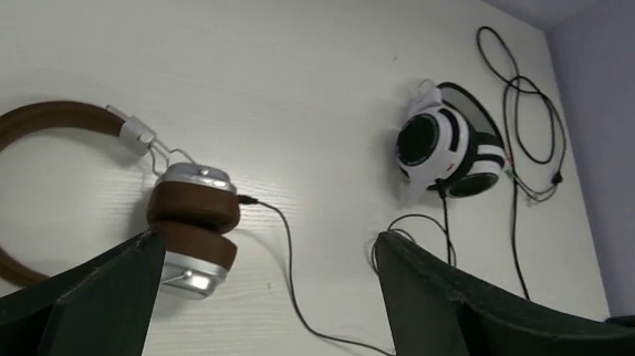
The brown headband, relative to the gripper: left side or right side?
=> Left
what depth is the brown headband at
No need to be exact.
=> 321 millimeters
